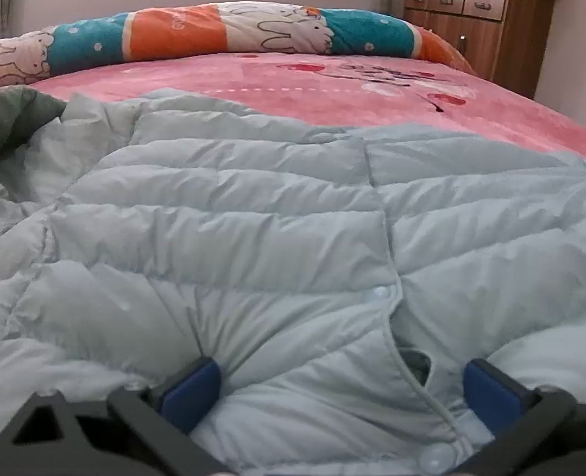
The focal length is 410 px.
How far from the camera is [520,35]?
4.302 ft

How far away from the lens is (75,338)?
129 mm

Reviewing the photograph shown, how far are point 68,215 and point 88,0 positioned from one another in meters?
2.25

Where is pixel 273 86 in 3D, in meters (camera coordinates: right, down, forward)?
(-0.029, -0.203, 0.516)

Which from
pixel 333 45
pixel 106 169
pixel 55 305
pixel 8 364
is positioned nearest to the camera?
pixel 8 364

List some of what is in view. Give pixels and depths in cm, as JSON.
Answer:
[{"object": "pink bed", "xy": [399, 102], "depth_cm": 48.7}, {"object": "wooden dresser", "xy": [481, 26], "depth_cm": 140.0}, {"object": "pale blue quilted puffer jacket", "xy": [248, 238], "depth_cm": 16.5}]

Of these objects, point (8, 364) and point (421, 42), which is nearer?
point (8, 364)

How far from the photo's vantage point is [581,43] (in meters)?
1.17

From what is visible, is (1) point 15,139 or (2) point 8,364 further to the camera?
(1) point 15,139

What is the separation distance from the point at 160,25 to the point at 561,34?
4.975ft

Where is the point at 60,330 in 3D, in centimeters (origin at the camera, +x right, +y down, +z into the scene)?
(-8.8, 3.2, 13.0)

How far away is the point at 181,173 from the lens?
190 mm

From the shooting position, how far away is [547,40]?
133.4 centimetres

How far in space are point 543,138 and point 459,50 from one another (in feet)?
4.62

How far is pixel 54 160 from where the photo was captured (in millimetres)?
224

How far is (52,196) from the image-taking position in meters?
0.20

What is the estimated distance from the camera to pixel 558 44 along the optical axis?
1285 millimetres

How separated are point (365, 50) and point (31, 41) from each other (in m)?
0.84
